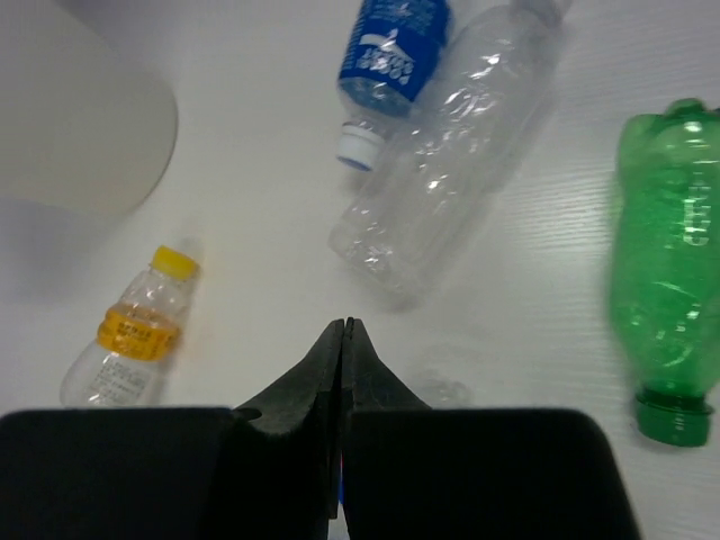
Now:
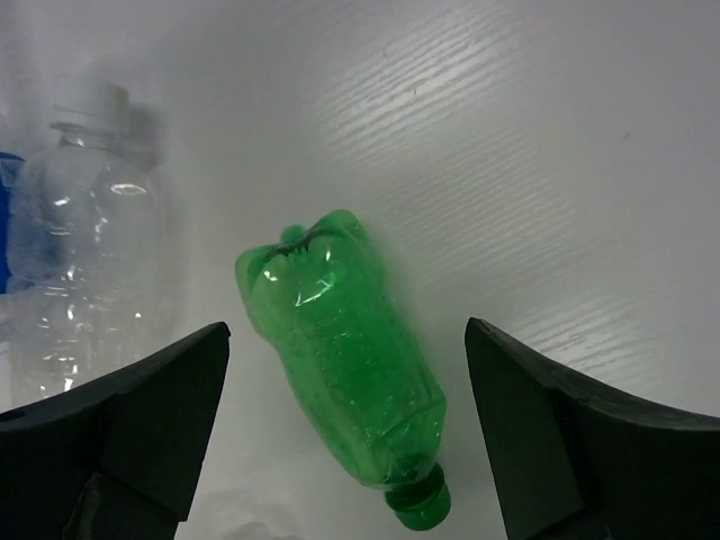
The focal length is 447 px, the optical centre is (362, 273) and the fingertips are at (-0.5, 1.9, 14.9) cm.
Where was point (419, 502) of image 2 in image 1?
[680, 406]
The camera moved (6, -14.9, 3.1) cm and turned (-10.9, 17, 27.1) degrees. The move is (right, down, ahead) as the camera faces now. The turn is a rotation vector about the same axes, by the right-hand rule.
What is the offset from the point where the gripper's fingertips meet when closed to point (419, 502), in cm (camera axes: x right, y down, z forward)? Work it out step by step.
Same point in image 1: (680, 406)
Lens distortion: small
Corrected for the turn = (680, 406) rotated by (10.9, -17, -27.1) degrees = (515, 202)
Shift in y = 202 - 502 = -300 px
Pixels from centre = 202 - 273 = -71 px
Depth = (focal length * move down - pixels from centre * move ahead) / shift = (447 * (-14.9) - (-71) * 3.1) / (-300) = (-6660.3 - (-220.1)) / (-300) = -6440.2 / (-300) = 21.5 cm
Right of the camera = (x - centre x) * depth / focal length = (419 - 362) * 21.5 / 447 = 2.7 cm
Down from the camera = (y - centre y) * depth / focal length = (502 - 273) * 21.5 / 447 = 11.0 cm
From the fingertips = (right, down, depth) - fingertips = (2.7, 11.0, 21.5) - (-0.5, 1.9, 14.9) = (3.2, 9.1, 6.6) cm
If I closed now, would that point be between the fingertips? no
